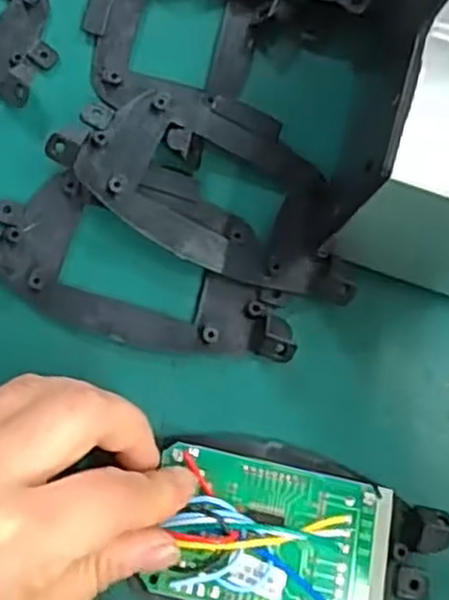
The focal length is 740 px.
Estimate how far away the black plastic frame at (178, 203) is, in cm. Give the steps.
Opposite edges: (49, 139), (352, 291)
True size ≈ 13.2 cm
Size in pixels = √((352 - 49)² + (291 - 139)²) = 339 px
Depth = focal length · true size / size in pixels = 740 · 13.2 / 339 = 28.8 cm
